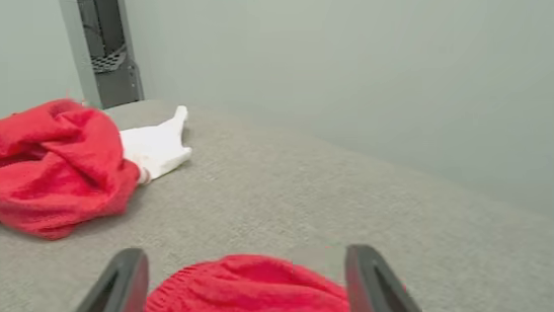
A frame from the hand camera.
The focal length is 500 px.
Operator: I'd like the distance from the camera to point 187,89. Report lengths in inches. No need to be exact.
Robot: 41 inches or so.
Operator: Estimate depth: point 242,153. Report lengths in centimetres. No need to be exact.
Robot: Depth: 44 centimetres.
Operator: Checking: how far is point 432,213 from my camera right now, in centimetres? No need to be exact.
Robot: I'd say 35 centimetres.
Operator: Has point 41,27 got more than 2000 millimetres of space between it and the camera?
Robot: no
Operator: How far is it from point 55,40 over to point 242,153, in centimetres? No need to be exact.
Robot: roughly 56 centimetres
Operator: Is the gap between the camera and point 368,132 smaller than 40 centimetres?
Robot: no
